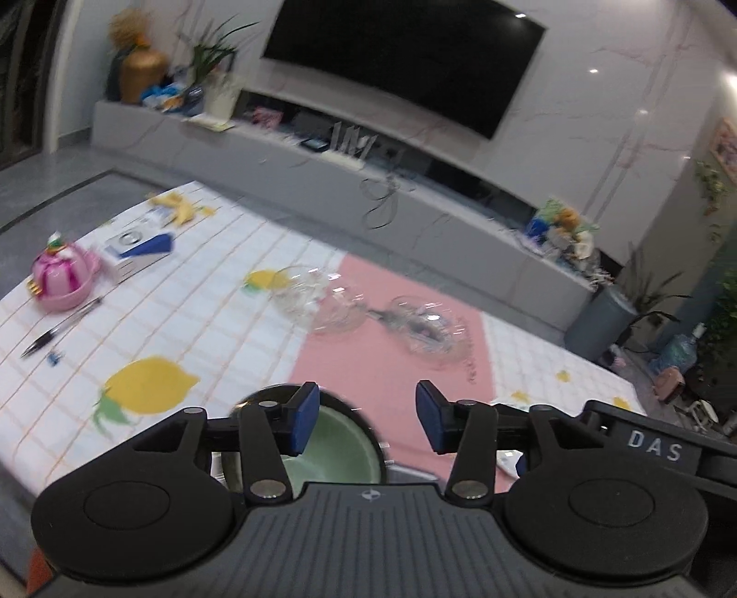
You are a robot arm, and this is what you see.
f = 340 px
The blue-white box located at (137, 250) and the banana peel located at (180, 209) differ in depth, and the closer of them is the blue-white box.
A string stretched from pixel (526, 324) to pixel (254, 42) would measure eighty-two inches.
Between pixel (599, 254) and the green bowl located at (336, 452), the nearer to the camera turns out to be the green bowl located at (336, 452).
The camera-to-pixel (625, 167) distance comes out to fifty-six inches.
